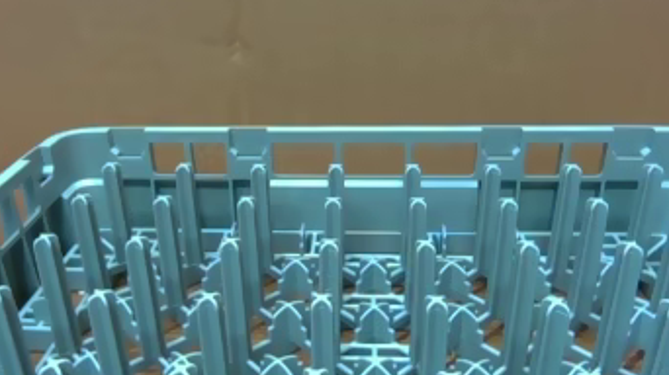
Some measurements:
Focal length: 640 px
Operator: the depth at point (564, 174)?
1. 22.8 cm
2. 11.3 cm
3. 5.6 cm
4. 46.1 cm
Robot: 4
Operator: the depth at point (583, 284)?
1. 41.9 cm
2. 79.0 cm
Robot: 1
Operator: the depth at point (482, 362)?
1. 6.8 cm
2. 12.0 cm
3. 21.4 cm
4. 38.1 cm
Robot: 4
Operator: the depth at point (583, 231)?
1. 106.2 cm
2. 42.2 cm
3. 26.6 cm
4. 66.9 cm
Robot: 2
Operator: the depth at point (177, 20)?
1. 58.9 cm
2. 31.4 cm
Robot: 1
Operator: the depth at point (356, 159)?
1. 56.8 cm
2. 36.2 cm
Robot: 1
